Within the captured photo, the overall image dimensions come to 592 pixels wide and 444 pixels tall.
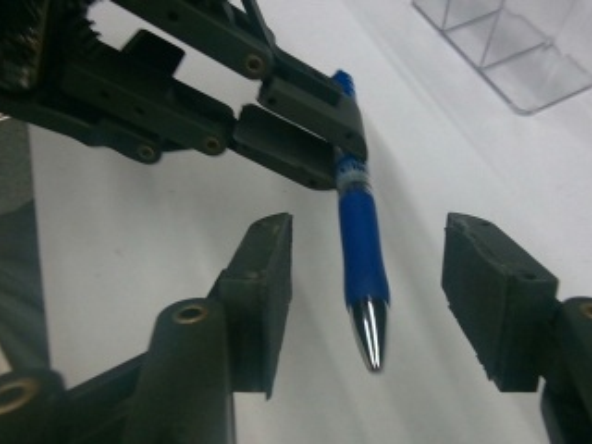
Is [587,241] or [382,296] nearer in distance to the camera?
[382,296]

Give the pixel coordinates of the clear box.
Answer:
[531,47]

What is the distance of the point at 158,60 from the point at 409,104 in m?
0.149

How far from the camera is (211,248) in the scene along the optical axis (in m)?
0.211

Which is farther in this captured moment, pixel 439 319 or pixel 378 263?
pixel 439 319

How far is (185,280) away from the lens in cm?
20.5

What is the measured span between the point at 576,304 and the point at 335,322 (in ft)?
0.408

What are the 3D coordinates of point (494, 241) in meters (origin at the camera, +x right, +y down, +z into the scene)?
(0.044, 0.004, 0.084)

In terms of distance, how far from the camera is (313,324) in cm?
18.4

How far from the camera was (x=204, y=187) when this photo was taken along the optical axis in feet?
0.751

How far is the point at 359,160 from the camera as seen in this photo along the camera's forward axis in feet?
0.457

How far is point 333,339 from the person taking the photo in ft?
0.591

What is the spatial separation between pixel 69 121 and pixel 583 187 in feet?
0.754

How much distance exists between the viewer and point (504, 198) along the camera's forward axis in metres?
0.199

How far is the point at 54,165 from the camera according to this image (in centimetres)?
25.1

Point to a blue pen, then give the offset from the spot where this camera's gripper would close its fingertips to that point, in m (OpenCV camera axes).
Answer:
(359, 237), offset (-0.004, -0.005, -0.017)

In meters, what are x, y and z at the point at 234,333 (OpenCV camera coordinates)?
(-0.011, 0.020, 0.075)

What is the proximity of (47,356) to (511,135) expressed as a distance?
0.898 ft

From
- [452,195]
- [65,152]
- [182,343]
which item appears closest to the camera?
[182,343]
